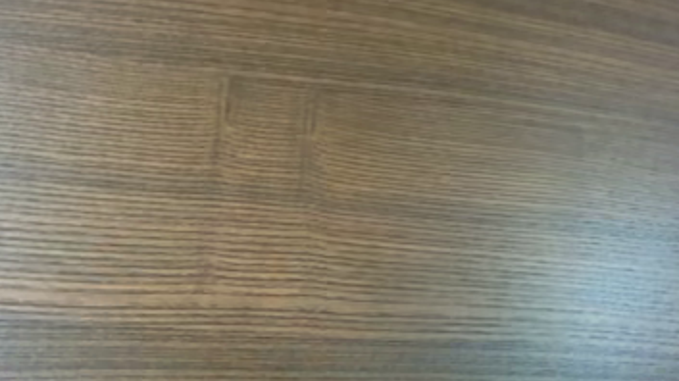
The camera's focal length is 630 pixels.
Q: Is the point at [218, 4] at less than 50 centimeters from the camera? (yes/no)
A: Yes
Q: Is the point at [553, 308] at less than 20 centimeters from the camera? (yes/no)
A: No
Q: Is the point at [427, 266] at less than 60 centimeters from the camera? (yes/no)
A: Yes
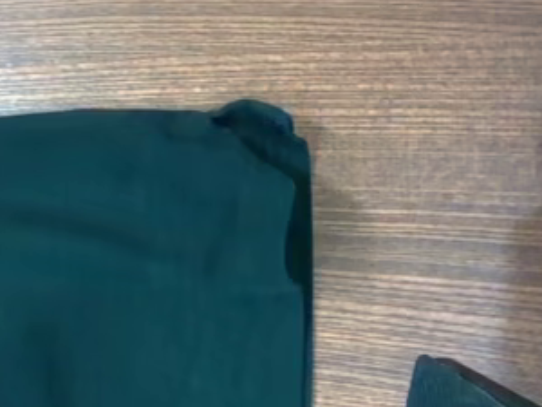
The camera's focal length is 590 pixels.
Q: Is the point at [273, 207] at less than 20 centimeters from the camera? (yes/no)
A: No
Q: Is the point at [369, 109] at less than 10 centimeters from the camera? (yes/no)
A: No
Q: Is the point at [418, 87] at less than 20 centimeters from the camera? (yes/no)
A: No
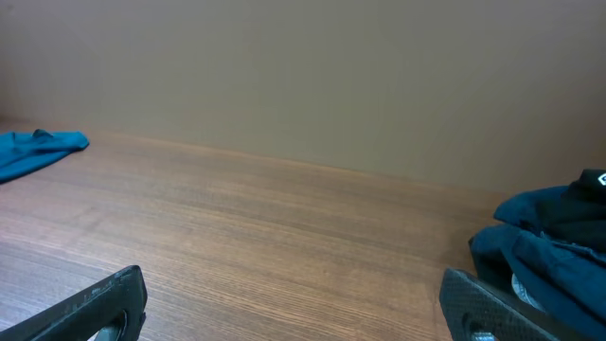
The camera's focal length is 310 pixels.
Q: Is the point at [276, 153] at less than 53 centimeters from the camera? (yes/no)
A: No
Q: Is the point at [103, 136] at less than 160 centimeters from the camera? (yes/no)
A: Yes
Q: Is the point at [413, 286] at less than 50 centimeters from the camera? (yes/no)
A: Yes
